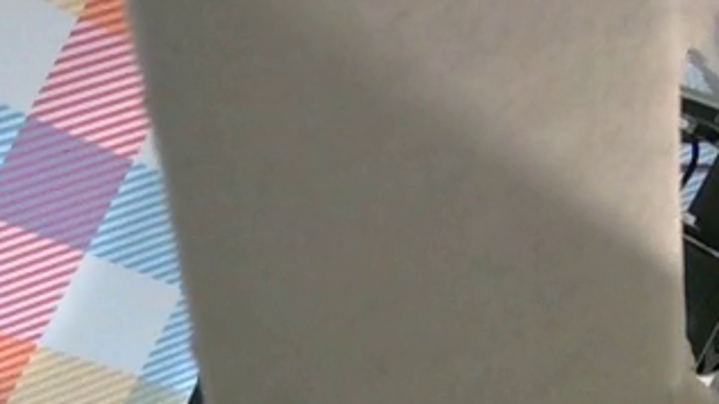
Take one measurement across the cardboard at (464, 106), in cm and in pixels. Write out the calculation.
Actual size ~ 3.2 cm
Edge pixels: (152, 116), (677, 100)
Size in the image = sqrt((677 - 152)**2 + (116 - 100)**2) = 525 px
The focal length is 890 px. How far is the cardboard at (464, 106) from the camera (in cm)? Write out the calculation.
Distance = focal length * actual size / size in the image = 890 * 3.2 / 525 = 5.4 cm
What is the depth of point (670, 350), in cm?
6.1
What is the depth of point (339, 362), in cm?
5.6
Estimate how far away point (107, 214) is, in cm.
73.2
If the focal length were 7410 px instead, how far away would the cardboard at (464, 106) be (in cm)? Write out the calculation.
Distance = focal length * actual size / size in the image = 7410 * 3.2 / 525 = 45.2 cm
